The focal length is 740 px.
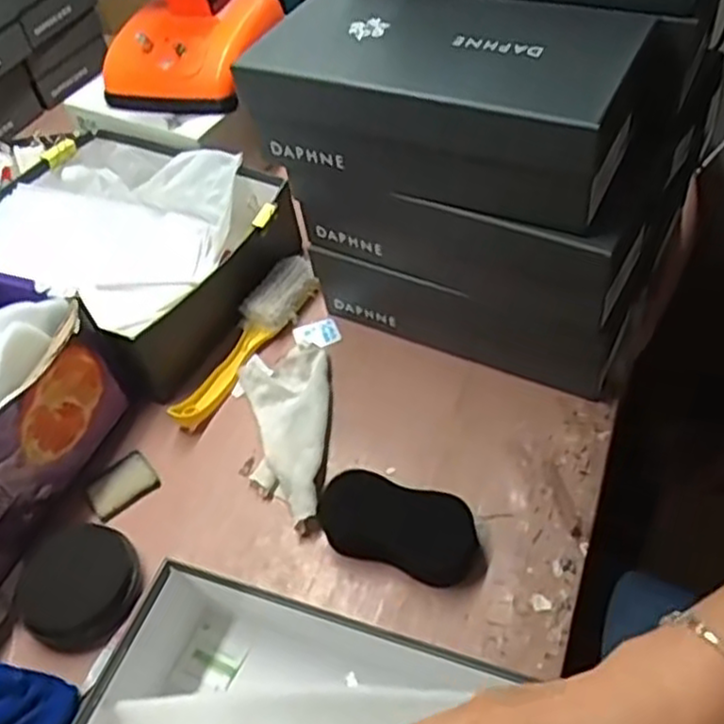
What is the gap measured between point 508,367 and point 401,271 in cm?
13.7

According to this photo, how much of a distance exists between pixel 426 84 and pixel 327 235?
173mm

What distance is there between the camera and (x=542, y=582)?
0.582 m

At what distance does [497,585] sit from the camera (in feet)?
1.917

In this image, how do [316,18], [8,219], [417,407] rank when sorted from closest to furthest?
1. [316,18]
2. [417,407]
3. [8,219]

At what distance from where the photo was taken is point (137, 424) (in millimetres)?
727

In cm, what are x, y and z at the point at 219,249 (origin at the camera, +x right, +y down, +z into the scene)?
(-15.9, -12.6, 83.0)

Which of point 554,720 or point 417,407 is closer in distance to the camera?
point 554,720

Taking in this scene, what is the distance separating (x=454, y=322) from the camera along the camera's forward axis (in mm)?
691

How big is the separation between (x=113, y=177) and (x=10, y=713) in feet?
1.863

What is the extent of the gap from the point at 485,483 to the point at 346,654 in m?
0.181

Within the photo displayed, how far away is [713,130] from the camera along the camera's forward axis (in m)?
0.991

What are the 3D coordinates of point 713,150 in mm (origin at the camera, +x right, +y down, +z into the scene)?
(494, -297, 1012)

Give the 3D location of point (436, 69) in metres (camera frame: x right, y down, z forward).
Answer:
(0.060, -0.235, 0.583)

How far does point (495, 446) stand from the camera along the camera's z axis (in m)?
0.677

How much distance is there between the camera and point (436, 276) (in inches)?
25.82

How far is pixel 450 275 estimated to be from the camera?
0.645 meters

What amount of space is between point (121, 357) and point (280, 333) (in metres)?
0.158

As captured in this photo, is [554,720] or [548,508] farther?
[548,508]

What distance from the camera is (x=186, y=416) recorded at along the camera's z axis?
70.7 cm

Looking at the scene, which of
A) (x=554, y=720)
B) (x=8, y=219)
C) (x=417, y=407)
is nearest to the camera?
(x=554, y=720)

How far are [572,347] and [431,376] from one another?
6.64 inches
